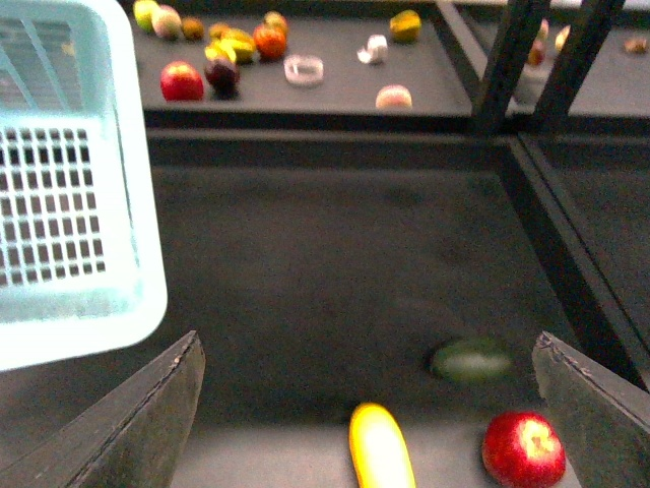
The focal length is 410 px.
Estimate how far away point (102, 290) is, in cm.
41.6
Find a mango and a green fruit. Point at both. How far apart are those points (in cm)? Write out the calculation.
Mango: at (378, 447), depth ≈ 39.9 cm
Green fruit: at (469, 358), depth ≈ 46.8 cm
Offset in the image plane ≈ 13.5 cm
Depth offset = 46.8 − 39.9 = 6.9 cm
Straight-line distance = √(offset in the image plane² + depth offset²) = √(13.5² + 6.9²) = 15.2 cm
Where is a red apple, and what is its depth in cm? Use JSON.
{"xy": [523, 449], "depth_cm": 39.6}
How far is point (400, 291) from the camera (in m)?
0.598
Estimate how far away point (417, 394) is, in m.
0.489
